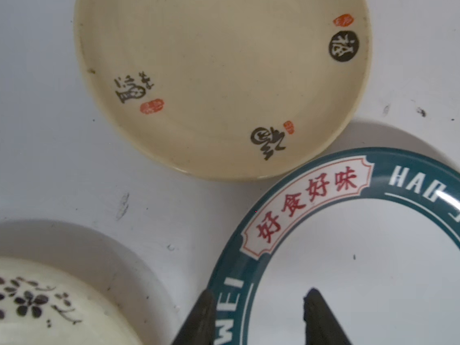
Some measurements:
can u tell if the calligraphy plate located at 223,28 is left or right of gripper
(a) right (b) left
b

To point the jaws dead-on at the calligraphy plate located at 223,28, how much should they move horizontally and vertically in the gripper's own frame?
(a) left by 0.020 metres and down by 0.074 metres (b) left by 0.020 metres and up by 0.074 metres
b

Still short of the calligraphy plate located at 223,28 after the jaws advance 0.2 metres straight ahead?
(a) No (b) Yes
a

